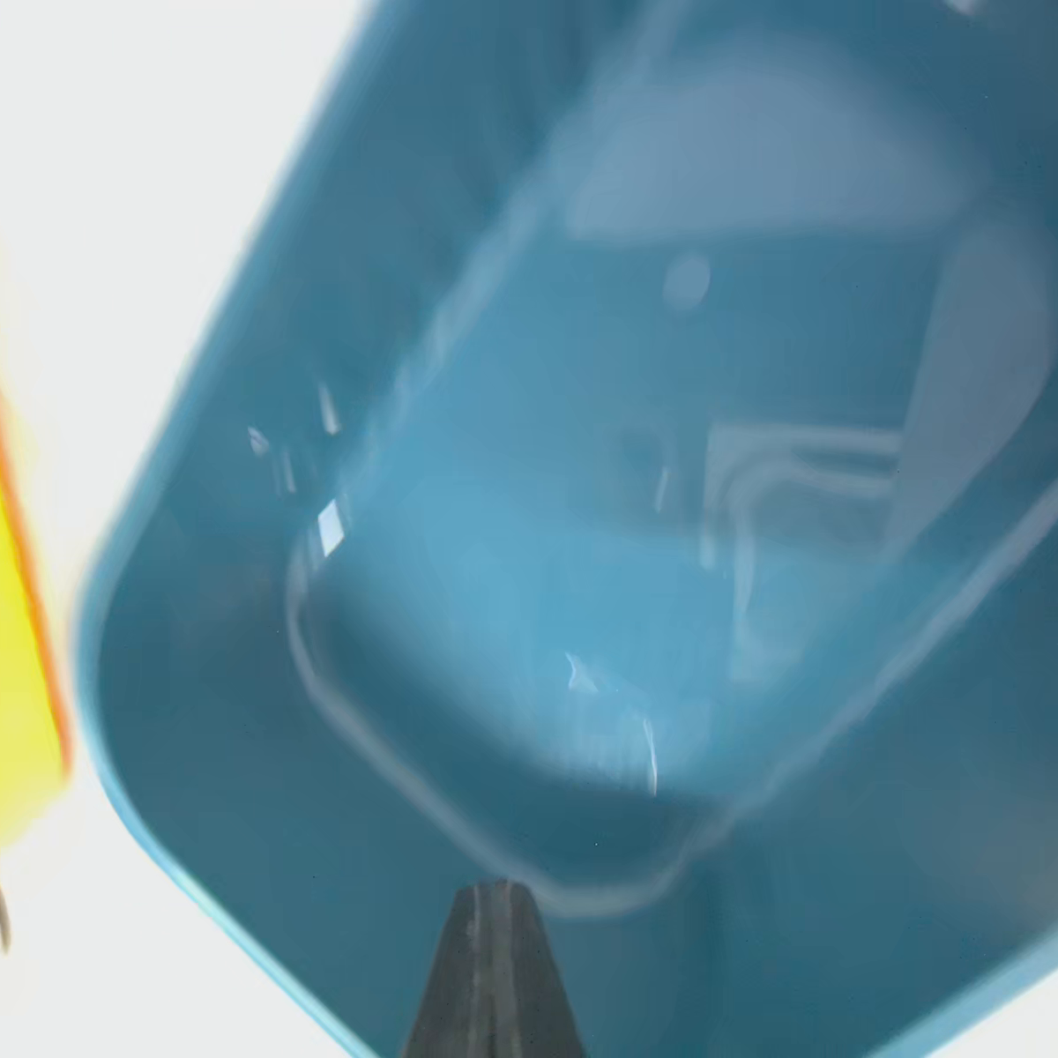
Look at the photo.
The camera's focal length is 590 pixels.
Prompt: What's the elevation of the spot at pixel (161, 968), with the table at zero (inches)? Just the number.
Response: 0.0

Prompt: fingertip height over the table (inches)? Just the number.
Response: 2.9

